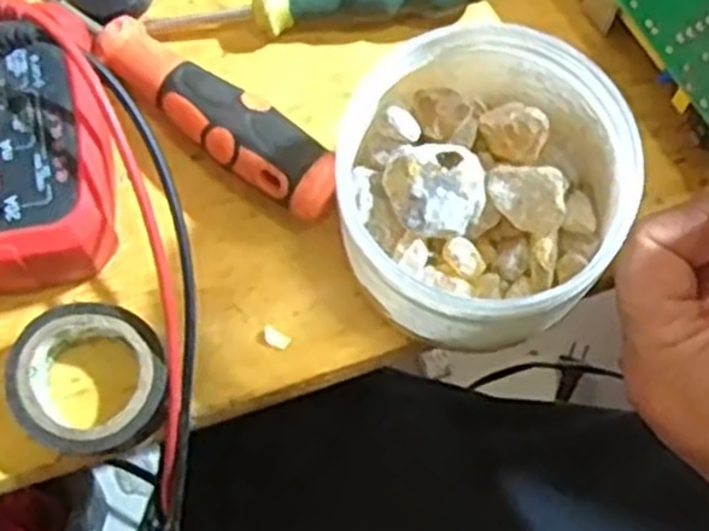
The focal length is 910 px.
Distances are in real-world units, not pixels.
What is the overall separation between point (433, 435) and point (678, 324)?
0.18m

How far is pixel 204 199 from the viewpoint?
310 mm

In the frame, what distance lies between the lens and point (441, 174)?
0.886 feet

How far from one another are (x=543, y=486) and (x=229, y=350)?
180 mm

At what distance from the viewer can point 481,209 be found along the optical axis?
0.28 m

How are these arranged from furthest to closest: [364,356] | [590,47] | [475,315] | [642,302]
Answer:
[590,47]
[364,356]
[642,302]
[475,315]

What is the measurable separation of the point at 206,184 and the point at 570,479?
0.696ft

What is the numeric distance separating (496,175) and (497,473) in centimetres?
18.2

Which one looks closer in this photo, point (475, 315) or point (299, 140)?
point (475, 315)

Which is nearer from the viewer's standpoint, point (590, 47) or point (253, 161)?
point (253, 161)

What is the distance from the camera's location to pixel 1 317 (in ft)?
0.98

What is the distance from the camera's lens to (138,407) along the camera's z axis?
0.899 ft

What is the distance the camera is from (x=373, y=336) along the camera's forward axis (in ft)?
0.97

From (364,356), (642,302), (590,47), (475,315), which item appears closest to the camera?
(475,315)

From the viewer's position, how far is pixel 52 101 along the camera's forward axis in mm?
282

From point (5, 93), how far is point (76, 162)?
0.03 m

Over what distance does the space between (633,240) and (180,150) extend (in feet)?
0.50

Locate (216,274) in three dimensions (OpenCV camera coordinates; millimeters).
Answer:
(-46, 3, 303)

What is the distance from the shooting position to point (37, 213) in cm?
27.0

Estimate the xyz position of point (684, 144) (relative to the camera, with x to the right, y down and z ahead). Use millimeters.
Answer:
(114, -42, 310)

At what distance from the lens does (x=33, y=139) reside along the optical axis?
0.28 m

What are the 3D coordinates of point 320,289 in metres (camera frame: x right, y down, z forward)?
(-0.011, 0.008, 0.300)

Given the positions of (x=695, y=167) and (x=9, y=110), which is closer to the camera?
(x=9, y=110)
